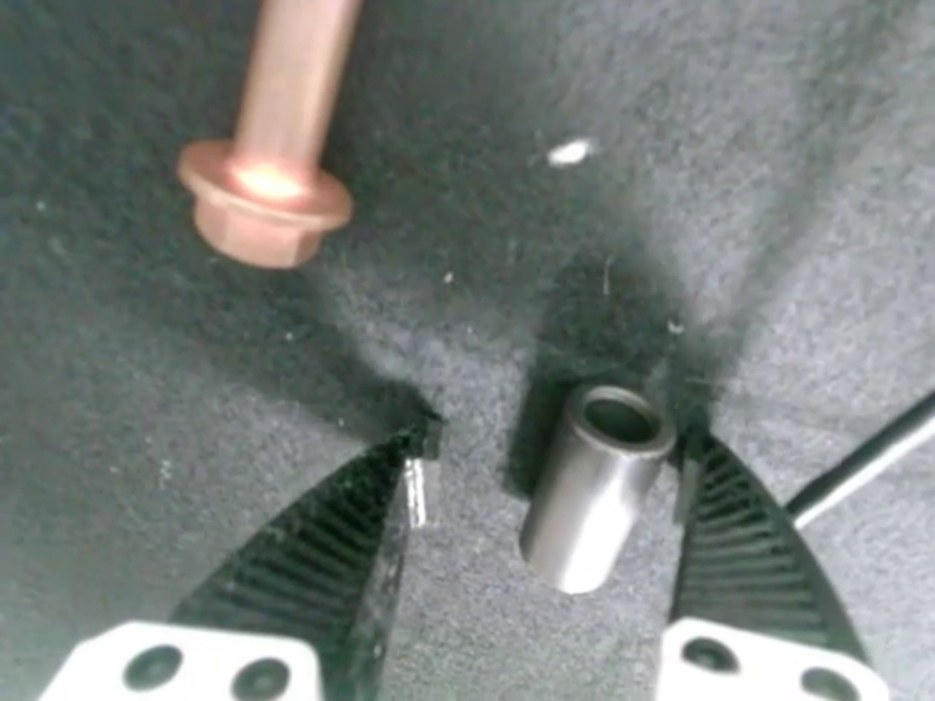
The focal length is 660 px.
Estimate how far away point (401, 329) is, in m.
0.124
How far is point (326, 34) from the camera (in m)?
0.090
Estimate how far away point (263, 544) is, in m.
0.095
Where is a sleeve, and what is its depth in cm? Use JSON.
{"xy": [596, 489], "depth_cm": 12.2}
